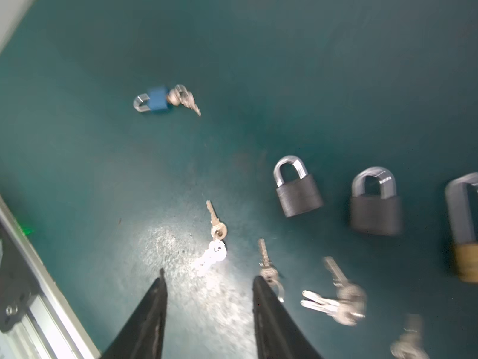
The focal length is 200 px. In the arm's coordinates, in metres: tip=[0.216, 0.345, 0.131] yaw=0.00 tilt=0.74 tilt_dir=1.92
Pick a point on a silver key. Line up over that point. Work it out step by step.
Silver key: pixel (270, 269)
Spot straight below the gripper: (243, 253)
Gap right in the picture ≈ 0.025 m
Gap up in the picture ≈ -0.014 m
Picture right, in the arm's axes = (cos(yaw), sin(yaw)) = (cos(0.00), sin(0.00)) = (1.000, 0.000)
Picture up, in the arm's axes = (-sin(yaw), cos(yaw)) = (0.000, 1.000)
Move = gap right · picture right + gap up · picture up = 0.025 · (1.000, 0.000) + (-0.014) · (0.000, 1.000) = (0.025, -0.014) m
New position = tip + move = (0.216, 0.345) + (0.025, -0.014) = (0.241, 0.331) m
Length of the move = √(0.025² + (-0.014)²) = 0.029 m
Already lined up (within 0.02 m)? 0.029 ≥ 0.02, so no
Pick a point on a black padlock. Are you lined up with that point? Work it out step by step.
Black padlock: pixel (375, 211)
Spot straight below the gripper: (243, 253)
Gap right in the picture ≈ 0.113 m
Gap up in the picture ≈ 0.035 m
Picture right, in the arm's axes = (cos(yaw), sin(yaw)) = (cos(0.00), sin(0.00)) = (1.000, 0.000)
Picture up, in the arm's axes = (-sin(yaw), cos(yaw)) = (0.000, 1.000)
Move = gap right · picture right + gap up · picture up = 0.113 · (1.000, 0.000) + 0.035 · (0.000, 1.000) = (0.113, 0.035) m
New position = tip + move = (0.216, 0.345) + (0.113, 0.035) = (0.329, 0.380) m
Length of the move = √(0.113² + 0.035²) = 0.118 m
Lined up (within 0.02 m)? 0.118 ≥ 0.02, so no
